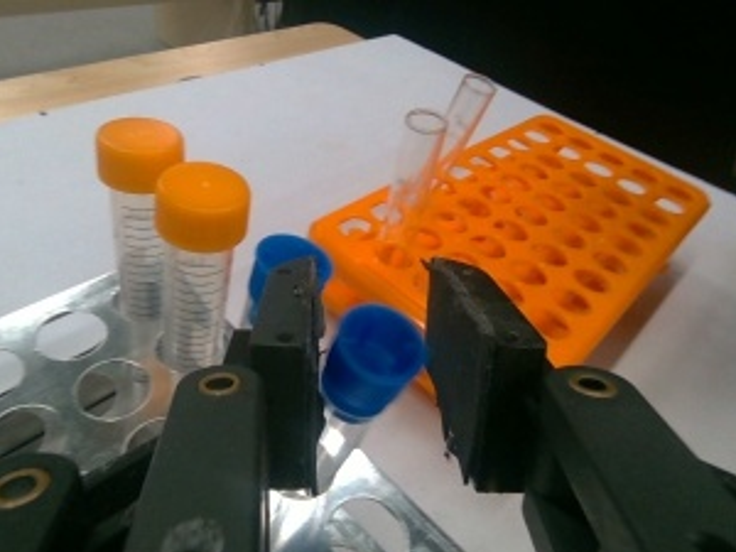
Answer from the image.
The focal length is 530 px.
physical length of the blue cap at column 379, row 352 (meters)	0.02
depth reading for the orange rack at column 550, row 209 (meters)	0.29
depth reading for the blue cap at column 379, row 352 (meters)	0.08
